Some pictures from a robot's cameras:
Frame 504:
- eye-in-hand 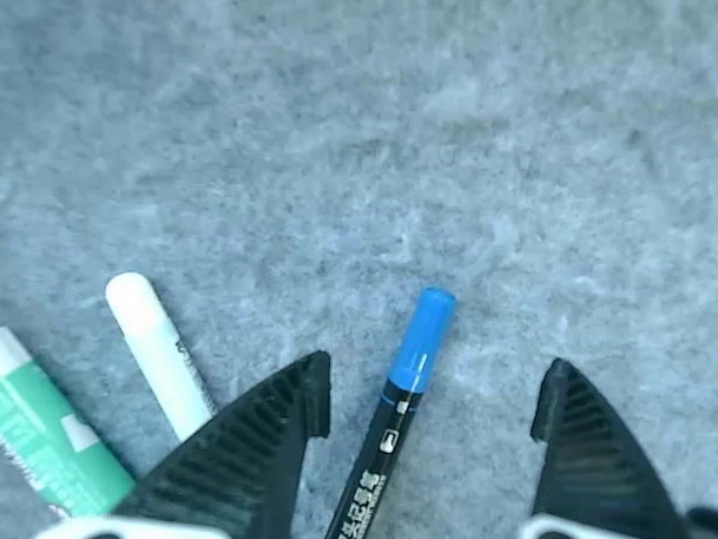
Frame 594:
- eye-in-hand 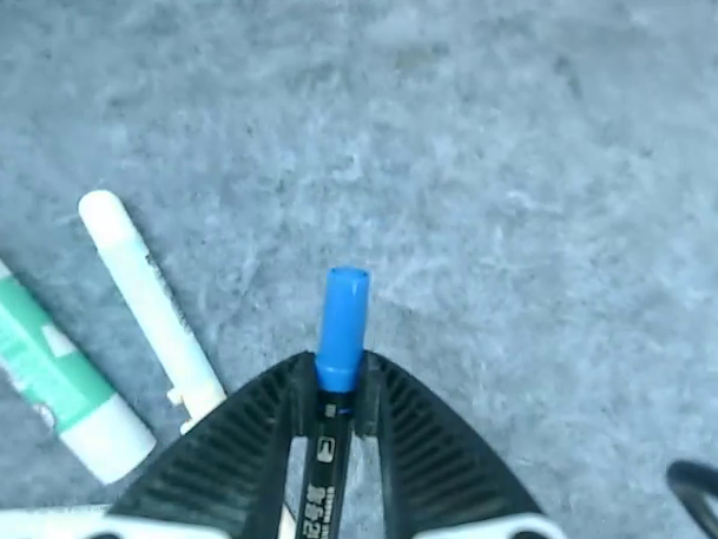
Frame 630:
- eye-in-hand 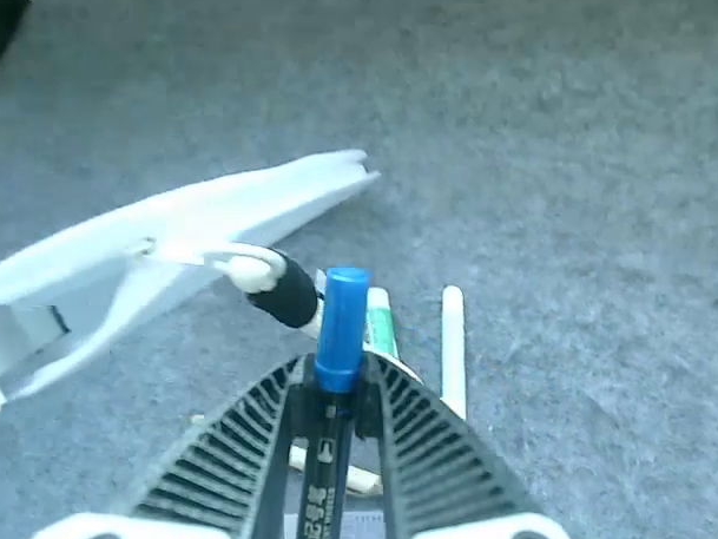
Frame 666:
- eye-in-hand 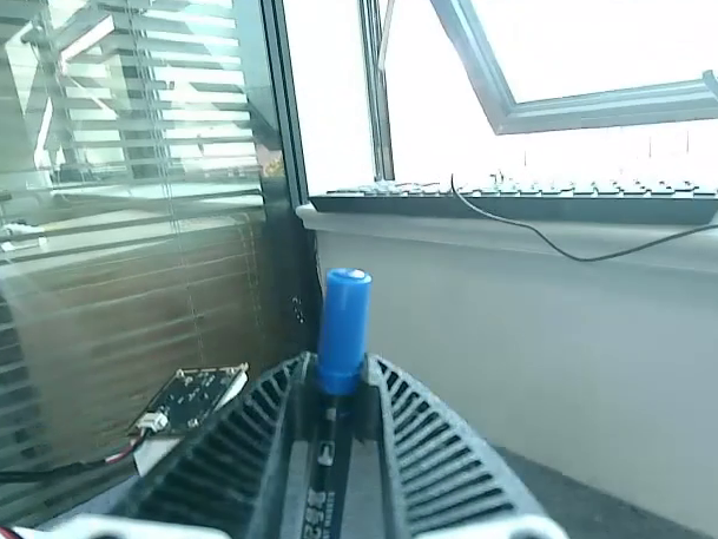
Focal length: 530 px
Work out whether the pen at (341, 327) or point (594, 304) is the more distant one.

point (594, 304)

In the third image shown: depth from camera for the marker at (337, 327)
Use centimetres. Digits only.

12.2

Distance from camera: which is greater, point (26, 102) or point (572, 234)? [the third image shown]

point (26, 102)

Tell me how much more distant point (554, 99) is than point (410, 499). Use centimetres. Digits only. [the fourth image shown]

89.6

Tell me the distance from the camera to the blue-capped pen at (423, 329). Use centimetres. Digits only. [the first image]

13.1

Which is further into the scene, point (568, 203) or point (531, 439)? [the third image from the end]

point (531, 439)

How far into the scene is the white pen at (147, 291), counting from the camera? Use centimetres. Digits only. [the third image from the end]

15.5

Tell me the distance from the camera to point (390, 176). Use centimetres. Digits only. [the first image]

13.0

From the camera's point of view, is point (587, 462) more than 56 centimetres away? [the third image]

no

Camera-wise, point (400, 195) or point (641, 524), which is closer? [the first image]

point (641, 524)

